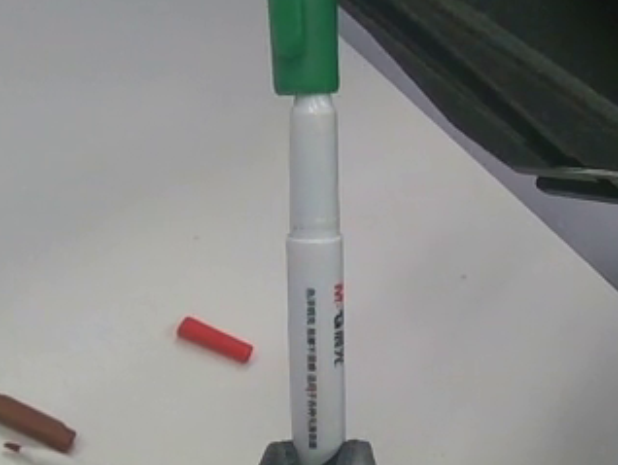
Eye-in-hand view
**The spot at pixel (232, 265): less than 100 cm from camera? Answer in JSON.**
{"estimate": true}

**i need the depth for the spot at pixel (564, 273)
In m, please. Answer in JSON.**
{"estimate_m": 0.612}

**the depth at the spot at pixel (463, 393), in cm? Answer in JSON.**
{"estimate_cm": 47.1}

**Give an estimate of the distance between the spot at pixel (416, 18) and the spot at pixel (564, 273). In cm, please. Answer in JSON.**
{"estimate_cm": 52.6}

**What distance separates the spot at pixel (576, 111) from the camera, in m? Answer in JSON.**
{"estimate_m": 0.132}

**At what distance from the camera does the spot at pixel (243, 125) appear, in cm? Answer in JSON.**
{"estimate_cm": 56.0}

